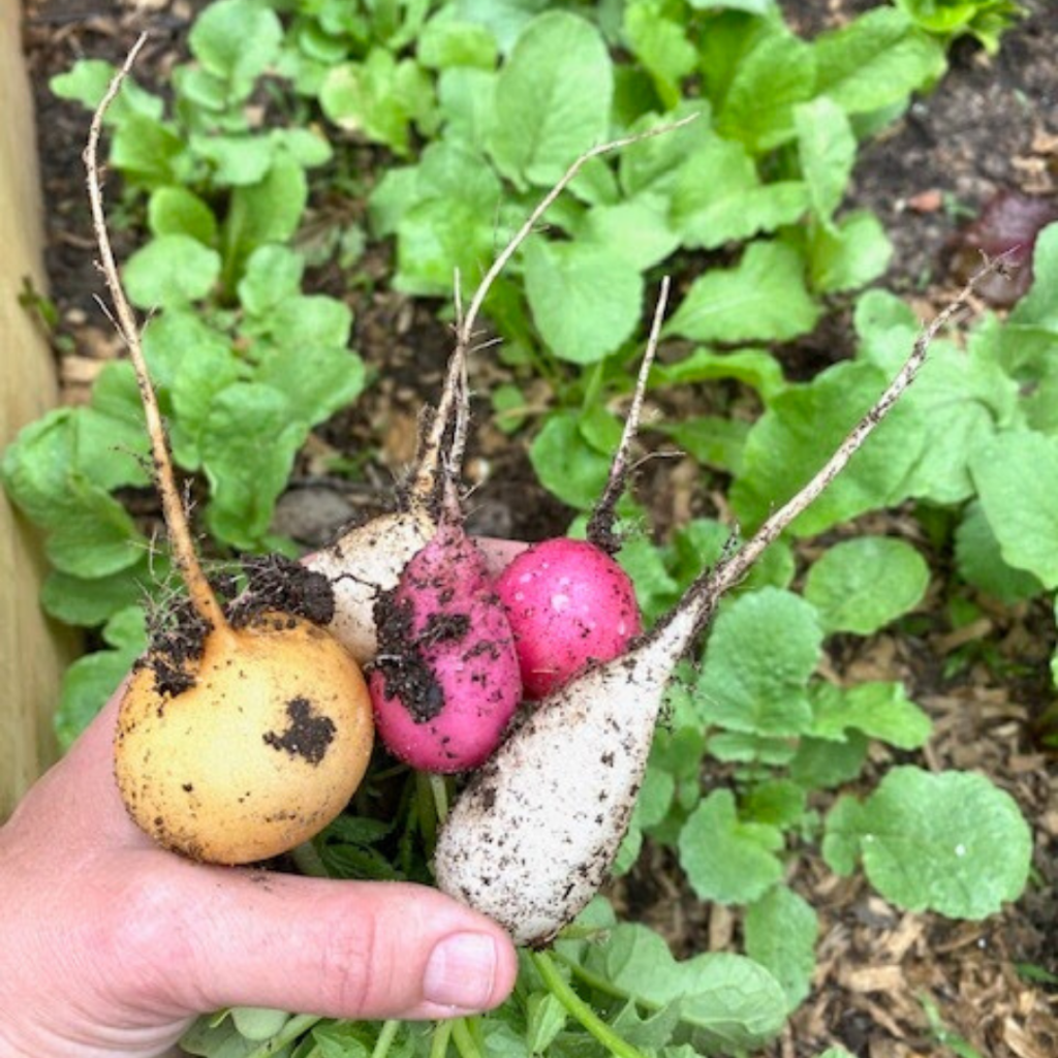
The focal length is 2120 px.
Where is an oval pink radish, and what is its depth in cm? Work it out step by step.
Position in the image: (444, 659)
Opposite edges: (442, 772), (448, 518)
Apparent size = √((448 − 442)² + (772 − 518)²) = 254 px
Real size ≈ 4.4 cm
Depth = focal length × real size / apparent size = 2120 × 4.4 / 254 = 36.7 cm
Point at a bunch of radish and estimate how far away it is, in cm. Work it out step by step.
Position in the image: (430, 665)
Opposite edges: (119, 760), (988, 266)
Apparent size = √((988 − 119)² + (760 − 266)²) = 1000 px
Real size ≈ 17.3 cm
Depth = focal length × real size / apparent size = 2120 × 17.3 / 1000 = 36.7 cm
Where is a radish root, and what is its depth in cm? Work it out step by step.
Position in the image: (143, 376)
Opposite edges: (130, 50), (211, 625)
Apparent size = √((211 − 130)² + (625 − 50)²) = 581 px
Real size ≈ 9.8 cm
Depth = focal length × real size / apparent size = 2120 × 9.8 / 581 = 35.8 cm
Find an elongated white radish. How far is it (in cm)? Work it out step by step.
Position in the image: (599, 740)
Opposite edges: (472, 904), (990, 263)
Apparent size = √((990 − 472)² + (904 − 263)²) = 824 px
Real size ≈ 14.2 cm
Depth = focal length × real size / apparent size = 2120 × 14.2 / 824 = 36.5 cm
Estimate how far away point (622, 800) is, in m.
0.368
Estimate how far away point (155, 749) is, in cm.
34.9
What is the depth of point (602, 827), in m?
0.367
